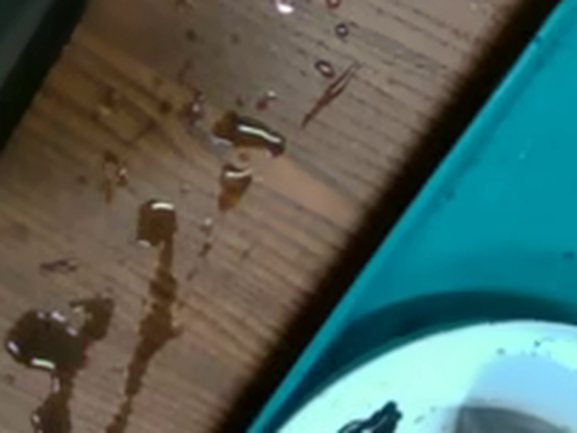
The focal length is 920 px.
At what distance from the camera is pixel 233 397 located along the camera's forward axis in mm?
300

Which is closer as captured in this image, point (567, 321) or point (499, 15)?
point (499, 15)

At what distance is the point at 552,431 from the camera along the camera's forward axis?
312 millimetres

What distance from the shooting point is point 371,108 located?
0.278m

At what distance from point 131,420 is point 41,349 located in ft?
0.122

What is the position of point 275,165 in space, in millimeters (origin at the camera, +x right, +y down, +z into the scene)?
(-3, -15, 279)

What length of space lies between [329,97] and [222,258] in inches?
2.33

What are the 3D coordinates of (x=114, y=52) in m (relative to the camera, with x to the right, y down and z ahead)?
(-0.048, -0.046, 0.261)

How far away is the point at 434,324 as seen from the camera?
0.301m

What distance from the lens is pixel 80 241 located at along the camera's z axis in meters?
0.276

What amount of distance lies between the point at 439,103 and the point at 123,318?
4.62 inches

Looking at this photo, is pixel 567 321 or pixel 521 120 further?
pixel 567 321

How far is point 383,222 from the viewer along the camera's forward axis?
290 millimetres

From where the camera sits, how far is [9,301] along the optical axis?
0.910 feet

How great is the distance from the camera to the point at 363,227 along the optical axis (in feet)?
0.950

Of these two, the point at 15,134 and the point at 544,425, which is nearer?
the point at 15,134

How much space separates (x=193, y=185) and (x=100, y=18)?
0.054 metres
